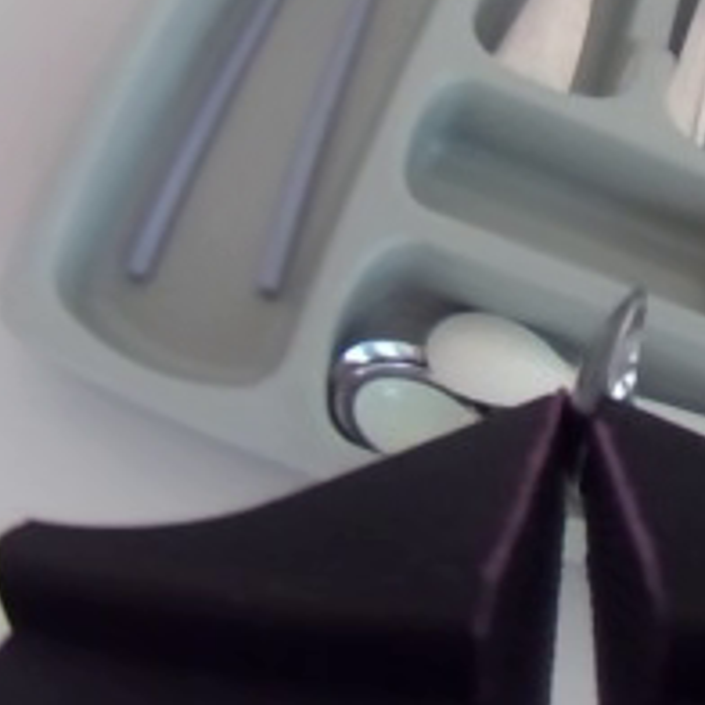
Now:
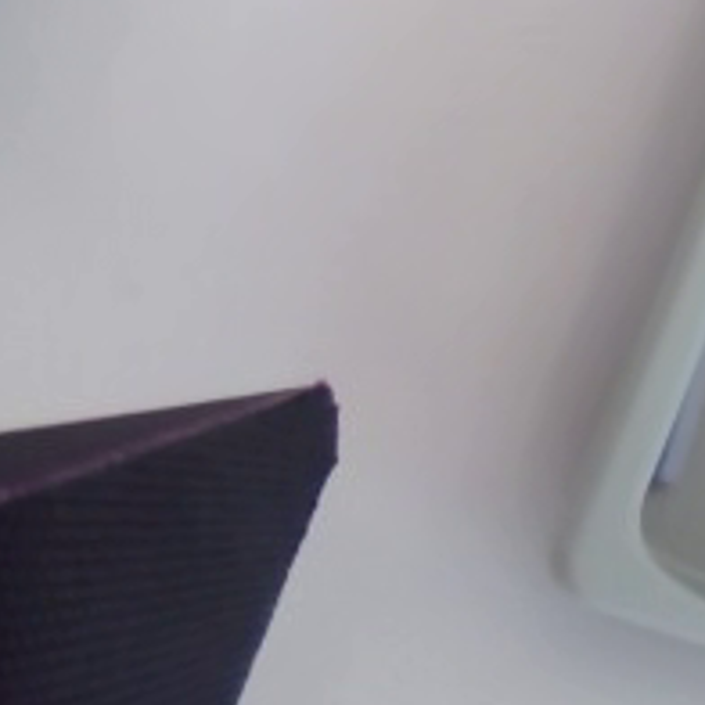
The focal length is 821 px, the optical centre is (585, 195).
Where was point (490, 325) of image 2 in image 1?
[26, 160]
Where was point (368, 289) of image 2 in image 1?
out of view
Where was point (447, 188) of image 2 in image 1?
[12, 68]
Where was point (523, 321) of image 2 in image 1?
[48, 156]
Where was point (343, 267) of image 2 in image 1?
out of view
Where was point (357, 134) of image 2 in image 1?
out of view
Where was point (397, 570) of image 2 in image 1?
out of view
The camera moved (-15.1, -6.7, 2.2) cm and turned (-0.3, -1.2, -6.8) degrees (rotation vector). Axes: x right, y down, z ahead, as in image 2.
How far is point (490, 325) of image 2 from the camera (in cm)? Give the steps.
In image 1: (26, 160)
Lens distortion: too large to triangulate
Depth ≈ 20.4 cm
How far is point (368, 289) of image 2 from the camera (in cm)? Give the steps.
In image 1: out of view, so can't triangulate
Depth ≈ 19.6 cm
